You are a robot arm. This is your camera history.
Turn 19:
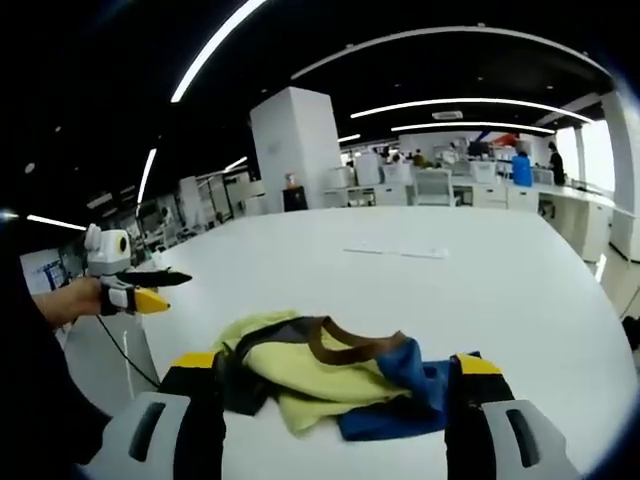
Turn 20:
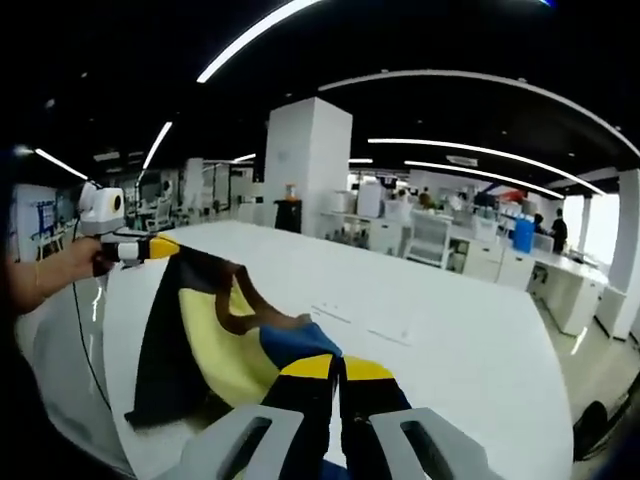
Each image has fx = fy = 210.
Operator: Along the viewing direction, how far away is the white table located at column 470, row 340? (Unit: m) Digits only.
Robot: 0.40
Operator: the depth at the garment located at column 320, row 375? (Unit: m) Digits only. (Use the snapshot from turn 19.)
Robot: 0.22
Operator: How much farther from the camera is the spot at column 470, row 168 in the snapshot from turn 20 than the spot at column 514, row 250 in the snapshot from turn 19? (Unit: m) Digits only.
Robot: 4.19
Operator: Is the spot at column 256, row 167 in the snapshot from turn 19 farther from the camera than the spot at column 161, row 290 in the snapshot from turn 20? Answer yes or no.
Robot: Yes
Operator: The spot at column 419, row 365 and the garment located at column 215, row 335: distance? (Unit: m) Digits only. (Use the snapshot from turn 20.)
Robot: 0.36
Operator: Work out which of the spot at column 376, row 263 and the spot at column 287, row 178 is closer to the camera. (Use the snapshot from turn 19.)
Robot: spot at column 376, row 263
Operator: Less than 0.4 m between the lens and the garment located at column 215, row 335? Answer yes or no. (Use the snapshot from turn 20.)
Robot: Yes
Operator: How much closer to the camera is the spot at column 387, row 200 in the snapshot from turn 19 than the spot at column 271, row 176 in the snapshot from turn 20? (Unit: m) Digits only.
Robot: 0.84
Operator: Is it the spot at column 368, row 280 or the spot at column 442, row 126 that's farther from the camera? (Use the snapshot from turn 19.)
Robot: spot at column 442, row 126
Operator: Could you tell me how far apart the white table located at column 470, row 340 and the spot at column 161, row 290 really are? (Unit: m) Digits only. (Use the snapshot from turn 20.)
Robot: 0.60
